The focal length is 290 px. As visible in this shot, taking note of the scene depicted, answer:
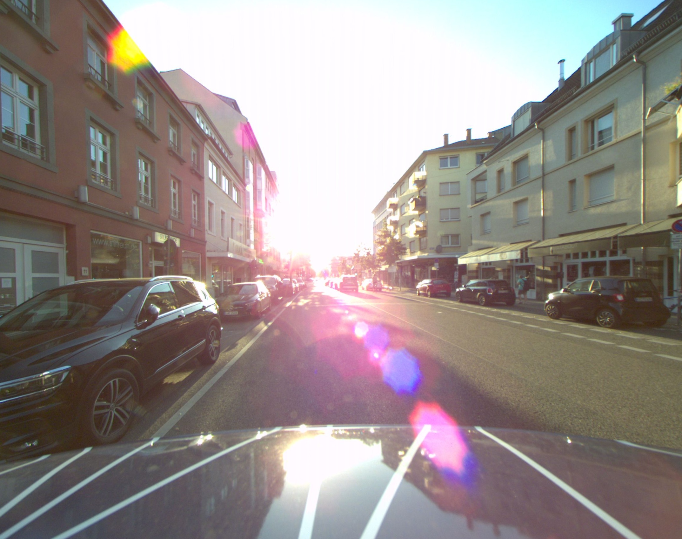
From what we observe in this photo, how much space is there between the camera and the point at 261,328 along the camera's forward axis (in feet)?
31.8

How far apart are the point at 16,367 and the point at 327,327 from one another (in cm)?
742

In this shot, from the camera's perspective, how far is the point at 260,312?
37.8 ft

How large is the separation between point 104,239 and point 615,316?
15.6 m

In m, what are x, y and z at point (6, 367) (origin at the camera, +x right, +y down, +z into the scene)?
(-2.84, 0.83, 2.32)

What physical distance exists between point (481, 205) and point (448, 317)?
1590 cm

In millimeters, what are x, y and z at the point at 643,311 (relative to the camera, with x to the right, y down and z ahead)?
(8681, 1220, 8597)

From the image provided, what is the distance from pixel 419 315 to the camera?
12075 millimetres

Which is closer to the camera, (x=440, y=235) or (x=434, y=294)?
(x=434, y=294)

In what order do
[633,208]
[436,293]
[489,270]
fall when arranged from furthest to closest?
1. [489,270]
2. [436,293]
3. [633,208]

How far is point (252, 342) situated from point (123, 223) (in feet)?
21.1

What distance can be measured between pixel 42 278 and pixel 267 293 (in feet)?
25.8

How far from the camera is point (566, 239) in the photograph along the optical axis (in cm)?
1592

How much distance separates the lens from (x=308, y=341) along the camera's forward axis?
24.5 ft

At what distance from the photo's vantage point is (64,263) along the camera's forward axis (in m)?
7.56

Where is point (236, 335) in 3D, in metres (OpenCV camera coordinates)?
(-3.19, 2.02, 8.65)

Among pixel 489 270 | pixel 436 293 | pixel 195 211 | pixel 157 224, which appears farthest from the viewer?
pixel 489 270

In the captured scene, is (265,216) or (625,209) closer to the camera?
(625,209)

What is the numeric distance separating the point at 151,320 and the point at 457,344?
627 cm

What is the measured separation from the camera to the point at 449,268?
34.4 metres

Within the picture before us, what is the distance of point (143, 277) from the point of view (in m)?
10.7

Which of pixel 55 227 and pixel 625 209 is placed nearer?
pixel 55 227

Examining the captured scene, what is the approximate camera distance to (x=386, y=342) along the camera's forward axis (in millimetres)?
7155
